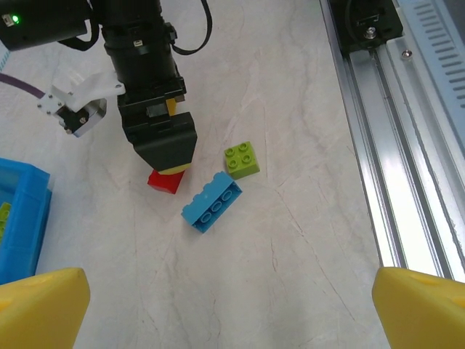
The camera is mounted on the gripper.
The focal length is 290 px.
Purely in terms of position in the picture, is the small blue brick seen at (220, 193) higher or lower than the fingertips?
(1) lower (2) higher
2

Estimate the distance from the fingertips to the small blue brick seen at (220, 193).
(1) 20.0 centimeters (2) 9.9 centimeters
1

